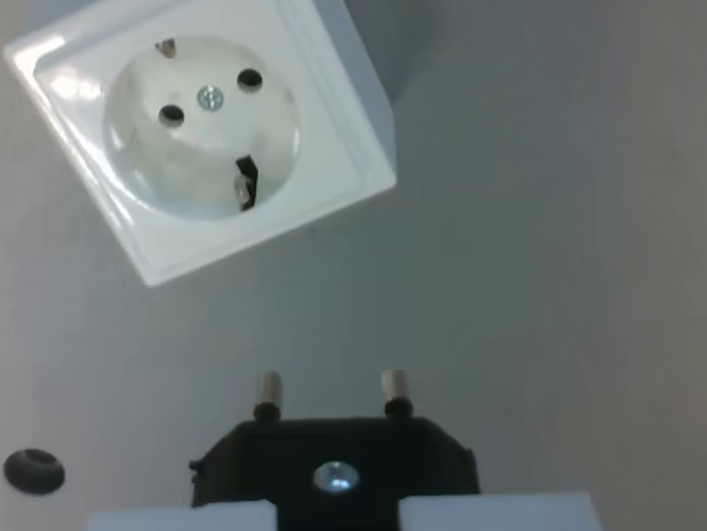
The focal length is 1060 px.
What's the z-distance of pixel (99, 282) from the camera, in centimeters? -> 28.5 cm
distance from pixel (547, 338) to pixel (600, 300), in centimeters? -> 1.8 cm
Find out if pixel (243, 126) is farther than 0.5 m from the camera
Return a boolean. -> false
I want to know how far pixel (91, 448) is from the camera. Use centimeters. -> 31.3 cm
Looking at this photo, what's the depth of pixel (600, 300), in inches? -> 11.6 in
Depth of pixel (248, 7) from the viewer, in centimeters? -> 19.3 cm
